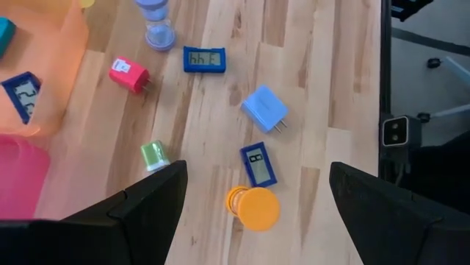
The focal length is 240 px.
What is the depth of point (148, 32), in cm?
33.4
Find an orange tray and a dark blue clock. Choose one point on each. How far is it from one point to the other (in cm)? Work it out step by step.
Orange tray: at (48, 45), depth ≈ 32.8 cm
Dark blue clock: at (203, 59), depth ≈ 35.3 cm
Offset across the image ≈ 21.4 cm
Depth offset = 35.3 − 32.8 = 2.5 cm
Distance = √(offset across the image² + depth offset²) = √(21.4² + 2.5²) = 21.5 cm
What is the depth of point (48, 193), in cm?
29.9
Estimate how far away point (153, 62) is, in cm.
35.1
